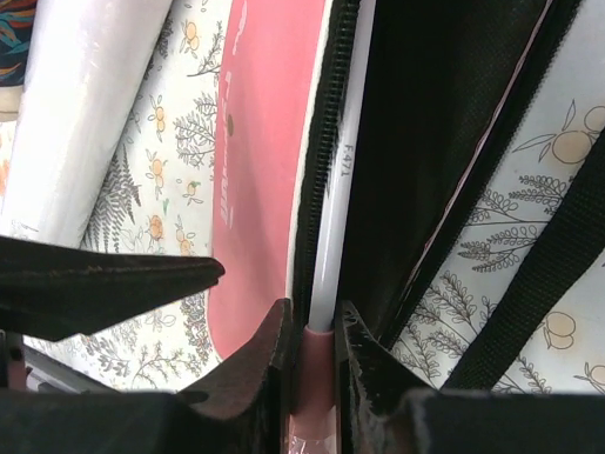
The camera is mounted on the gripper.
At what distance from the camera does the point at column 482, row 246 appear? Use mm. A rough figure will do. Answer: 171 millimeters
what depth is the point at column 550, row 385 at
Use mm. A rough figure will do. Answer: 158 millimeters
How far away from the viewer does the point at column 526, row 340 sit? Use mm. A rough figure will do. Answer: 162 millimeters
